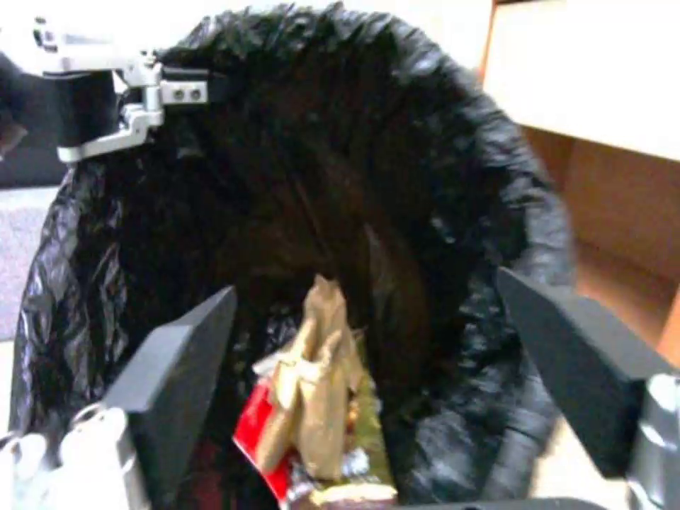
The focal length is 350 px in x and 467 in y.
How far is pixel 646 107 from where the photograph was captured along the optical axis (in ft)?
1.42

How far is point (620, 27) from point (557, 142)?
360mm

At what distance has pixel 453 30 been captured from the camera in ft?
1.95

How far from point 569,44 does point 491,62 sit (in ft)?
0.50

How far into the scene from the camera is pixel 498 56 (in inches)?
24.85

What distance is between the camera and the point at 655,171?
0.68 meters

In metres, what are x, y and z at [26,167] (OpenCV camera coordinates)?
(-0.456, -0.092, 0.506)

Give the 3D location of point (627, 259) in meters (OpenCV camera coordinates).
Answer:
(0.601, 0.013, 0.725)

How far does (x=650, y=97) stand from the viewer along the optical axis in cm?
42.8

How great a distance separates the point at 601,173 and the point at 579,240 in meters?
0.12

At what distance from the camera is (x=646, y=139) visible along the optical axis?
0.44 m

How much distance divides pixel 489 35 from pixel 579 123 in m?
0.22

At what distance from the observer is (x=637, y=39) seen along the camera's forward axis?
0.43 meters

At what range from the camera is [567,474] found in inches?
16.56

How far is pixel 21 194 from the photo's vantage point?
0.51 metres

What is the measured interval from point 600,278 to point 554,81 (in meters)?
0.36

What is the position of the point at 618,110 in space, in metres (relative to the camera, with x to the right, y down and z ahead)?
(0.370, -0.141, 0.462)

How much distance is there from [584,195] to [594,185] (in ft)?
0.09
